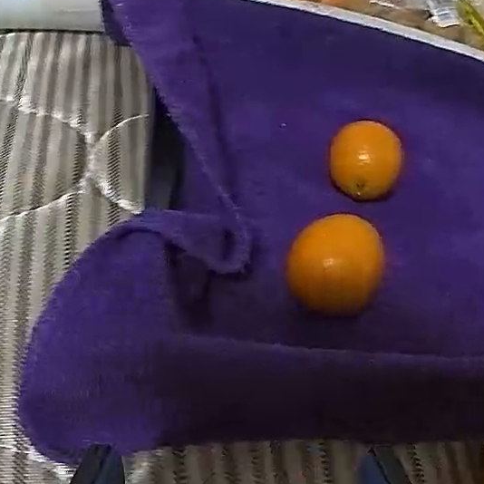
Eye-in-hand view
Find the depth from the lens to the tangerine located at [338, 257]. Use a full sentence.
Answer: The distance from the camera to the tangerine located at [338, 257] is 17.7 centimeters.
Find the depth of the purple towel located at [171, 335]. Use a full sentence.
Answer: The distance from the camera to the purple towel located at [171, 335] is 13.9 centimeters.
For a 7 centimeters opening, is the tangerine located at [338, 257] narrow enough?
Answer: yes
